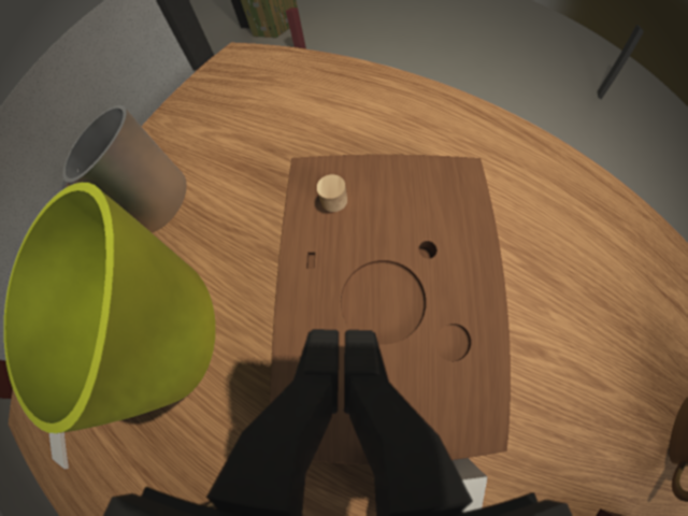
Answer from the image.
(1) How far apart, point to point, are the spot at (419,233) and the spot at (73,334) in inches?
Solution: ~10.0 inches.
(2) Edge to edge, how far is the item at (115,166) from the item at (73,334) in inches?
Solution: ~0.7 inches.
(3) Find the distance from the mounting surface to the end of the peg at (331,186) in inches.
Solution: ~0.6 inches.
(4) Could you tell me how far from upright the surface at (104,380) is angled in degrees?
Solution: ~2 deg.
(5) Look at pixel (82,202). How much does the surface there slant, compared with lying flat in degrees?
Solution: ~88 deg.
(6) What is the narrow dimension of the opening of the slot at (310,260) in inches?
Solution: ~0.2 inches.
